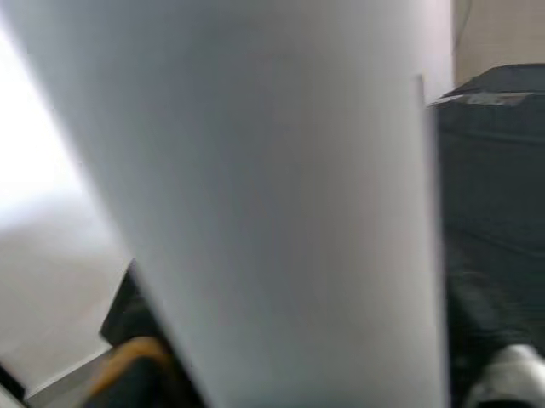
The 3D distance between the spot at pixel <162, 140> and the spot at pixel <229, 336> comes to 3.6 centimetres.
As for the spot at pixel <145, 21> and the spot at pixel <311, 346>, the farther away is the spot at pixel <311, 346>.
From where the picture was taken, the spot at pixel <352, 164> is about 4.7 centimetres away.
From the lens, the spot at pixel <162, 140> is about 4.5 centimetres away.
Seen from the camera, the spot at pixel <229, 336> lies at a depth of 6.1 centimetres.
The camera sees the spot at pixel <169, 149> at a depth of 4.5 centimetres.
